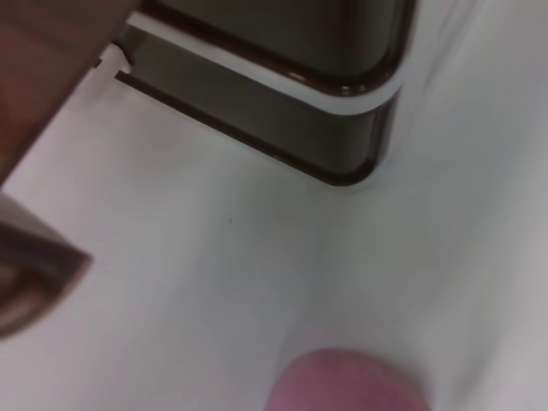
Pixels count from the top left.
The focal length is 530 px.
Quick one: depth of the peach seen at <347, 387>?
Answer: Roughly 23.5 centimeters.
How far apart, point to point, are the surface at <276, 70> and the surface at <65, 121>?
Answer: Roughly 15.2 centimeters.
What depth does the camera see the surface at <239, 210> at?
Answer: Roughly 26.7 centimeters.
